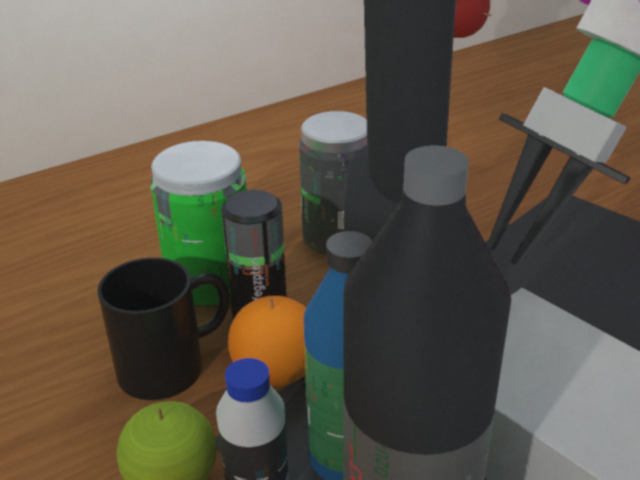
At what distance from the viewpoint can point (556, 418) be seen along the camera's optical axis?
0.55m

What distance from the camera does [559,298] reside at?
780 mm

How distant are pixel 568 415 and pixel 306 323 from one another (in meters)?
0.20

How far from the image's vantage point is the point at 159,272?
689 millimetres

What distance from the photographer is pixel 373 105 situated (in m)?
0.59

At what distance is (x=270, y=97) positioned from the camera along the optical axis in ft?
3.83

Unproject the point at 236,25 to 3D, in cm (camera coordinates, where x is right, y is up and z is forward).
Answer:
(-11.4, 29.4, 107.9)

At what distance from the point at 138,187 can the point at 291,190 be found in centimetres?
19.0

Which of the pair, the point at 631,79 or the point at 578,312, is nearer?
the point at 631,79

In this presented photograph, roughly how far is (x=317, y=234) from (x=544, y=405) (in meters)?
0.34

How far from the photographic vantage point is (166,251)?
75.4cm

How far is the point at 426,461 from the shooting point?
428 millimetres

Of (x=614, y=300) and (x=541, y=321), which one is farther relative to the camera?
(x=614, y=300)

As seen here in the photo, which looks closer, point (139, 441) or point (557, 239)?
point (139, 441)

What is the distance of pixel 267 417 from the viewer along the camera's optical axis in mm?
540

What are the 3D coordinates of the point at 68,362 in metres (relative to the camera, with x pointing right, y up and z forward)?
(-0.229, -0.111, 0.717)

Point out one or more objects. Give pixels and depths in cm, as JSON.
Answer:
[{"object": "mug", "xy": [159, 334], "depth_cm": 63.8}, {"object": "jar", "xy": [195, 207], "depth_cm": 70.9}]

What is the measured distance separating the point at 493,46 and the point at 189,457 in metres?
1.01
